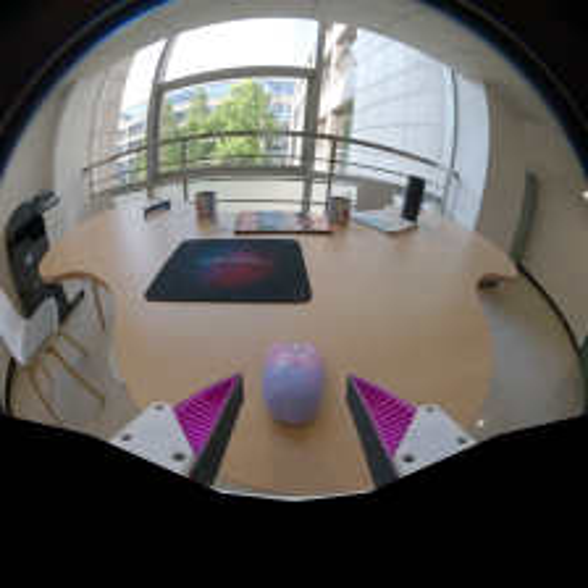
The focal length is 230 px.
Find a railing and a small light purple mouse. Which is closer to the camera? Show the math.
Railing: pixel (345, 161), depth ≈ 171.8 cm
Small light purple mouse: pixel (292, 371), depth ≈ 21.2 cm
Compare the depths: 21.2 < 171.8
Answer: small light purple mouse
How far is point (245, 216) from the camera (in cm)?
69.1
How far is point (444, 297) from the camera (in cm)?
41.0
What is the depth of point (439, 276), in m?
0.484
